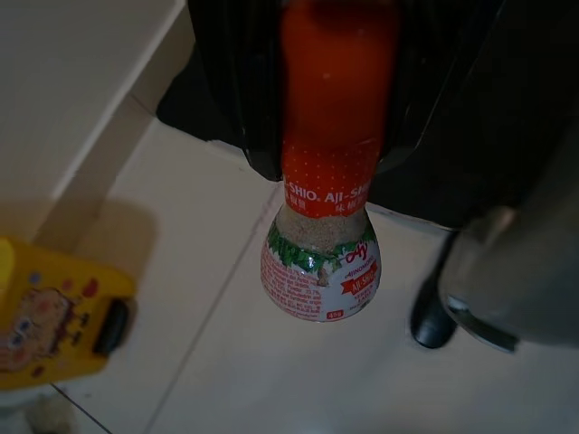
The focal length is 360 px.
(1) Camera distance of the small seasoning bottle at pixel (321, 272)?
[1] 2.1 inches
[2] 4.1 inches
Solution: [2]
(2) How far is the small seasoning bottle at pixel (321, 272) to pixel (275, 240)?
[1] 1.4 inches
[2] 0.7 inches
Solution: [2]
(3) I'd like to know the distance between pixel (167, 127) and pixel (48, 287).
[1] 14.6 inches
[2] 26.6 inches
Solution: [1]
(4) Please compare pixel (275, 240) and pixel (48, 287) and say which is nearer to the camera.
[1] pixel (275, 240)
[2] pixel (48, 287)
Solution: [1]
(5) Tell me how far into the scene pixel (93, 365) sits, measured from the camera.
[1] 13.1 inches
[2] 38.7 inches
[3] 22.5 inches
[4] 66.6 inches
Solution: [3]
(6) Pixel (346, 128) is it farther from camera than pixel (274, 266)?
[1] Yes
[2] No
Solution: [2]
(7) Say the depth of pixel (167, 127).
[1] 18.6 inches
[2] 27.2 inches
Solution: [2]
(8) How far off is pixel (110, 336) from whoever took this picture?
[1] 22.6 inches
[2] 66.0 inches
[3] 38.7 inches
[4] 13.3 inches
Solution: [1]
